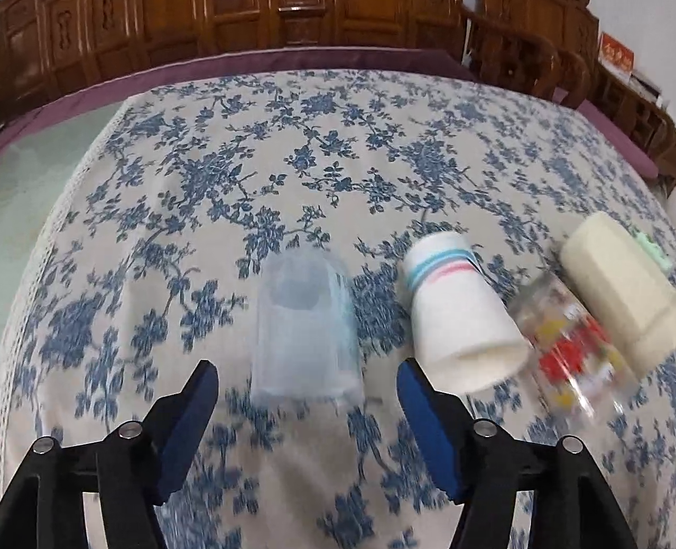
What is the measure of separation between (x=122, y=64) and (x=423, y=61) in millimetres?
1065

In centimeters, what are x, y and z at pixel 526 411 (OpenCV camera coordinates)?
(13.2, 9.2, 18.3)

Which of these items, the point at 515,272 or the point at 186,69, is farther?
the point at 186,69

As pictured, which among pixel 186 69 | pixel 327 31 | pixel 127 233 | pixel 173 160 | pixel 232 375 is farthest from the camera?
pixel 327 31

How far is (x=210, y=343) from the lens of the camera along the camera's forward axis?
197mm

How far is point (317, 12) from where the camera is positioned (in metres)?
0.84

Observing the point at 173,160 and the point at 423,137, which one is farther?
the point at 423,137

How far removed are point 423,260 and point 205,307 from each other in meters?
0.15

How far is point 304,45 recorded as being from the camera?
91.2 cm

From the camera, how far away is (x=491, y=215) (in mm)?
289

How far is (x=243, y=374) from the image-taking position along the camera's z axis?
0.19 m

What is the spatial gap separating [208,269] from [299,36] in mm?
1045

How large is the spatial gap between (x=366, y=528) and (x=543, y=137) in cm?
56.3

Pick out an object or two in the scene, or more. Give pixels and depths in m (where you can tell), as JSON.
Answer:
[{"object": "flowered glass", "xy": [568, 345]}, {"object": "white paper cup", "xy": [457, 314], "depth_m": 0.156}, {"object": "cream steel tumbler", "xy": [627, 287]}, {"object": "translucent light-blue cup", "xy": [304, 329]}]

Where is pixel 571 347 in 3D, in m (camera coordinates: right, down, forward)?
(0.142, 0.042, 0.156)

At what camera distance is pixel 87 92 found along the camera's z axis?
765 millimetres

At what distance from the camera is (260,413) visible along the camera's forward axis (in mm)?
174

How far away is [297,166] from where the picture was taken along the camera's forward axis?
308 millimetres
